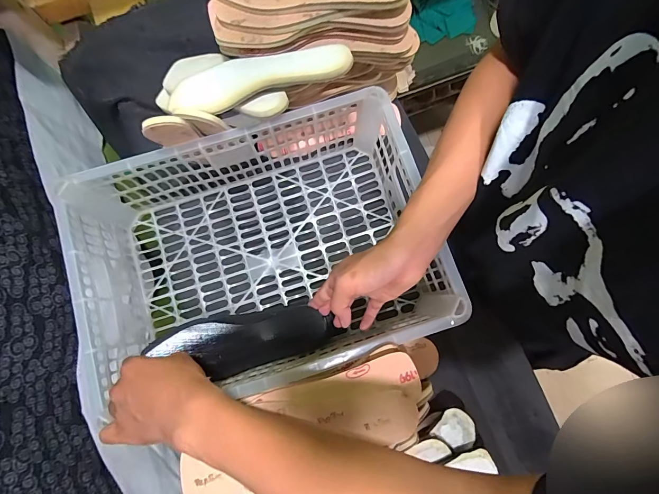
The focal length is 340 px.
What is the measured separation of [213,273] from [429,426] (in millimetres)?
387

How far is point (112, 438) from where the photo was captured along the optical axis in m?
0.34

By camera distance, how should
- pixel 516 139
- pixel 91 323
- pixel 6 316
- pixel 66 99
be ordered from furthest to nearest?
pixel 66 99, pixel 6 316, pixel 91 323, pixel 516 139

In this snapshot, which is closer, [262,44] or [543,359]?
[262,44]

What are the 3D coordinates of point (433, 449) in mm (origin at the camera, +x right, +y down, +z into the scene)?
(137, 266, 443)

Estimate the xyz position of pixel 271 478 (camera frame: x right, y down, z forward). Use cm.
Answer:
(-4.4, 17.6, 25.6)

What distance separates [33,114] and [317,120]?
589 millimetres

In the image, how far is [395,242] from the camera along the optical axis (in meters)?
0.35

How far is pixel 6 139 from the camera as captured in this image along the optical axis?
0.56 metres

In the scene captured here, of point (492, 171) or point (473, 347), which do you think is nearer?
point (492, 171)

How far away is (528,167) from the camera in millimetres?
320

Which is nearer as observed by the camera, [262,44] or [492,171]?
[492,171]

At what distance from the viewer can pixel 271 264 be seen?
53.7 centimetres

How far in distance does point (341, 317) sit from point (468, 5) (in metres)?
0.95

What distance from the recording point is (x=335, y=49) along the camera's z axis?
0.41m

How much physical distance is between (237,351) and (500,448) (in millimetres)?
415

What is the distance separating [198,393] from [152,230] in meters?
0.33

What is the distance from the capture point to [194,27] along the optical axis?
60.5 centimetres

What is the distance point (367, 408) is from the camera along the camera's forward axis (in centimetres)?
35.0

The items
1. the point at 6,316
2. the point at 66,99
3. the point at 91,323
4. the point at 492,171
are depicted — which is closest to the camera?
the point at 492,171

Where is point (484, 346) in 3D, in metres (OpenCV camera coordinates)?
(0.237, 0.153, 0.517)

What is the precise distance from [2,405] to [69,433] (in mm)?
111

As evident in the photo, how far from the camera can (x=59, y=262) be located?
0.55 meters
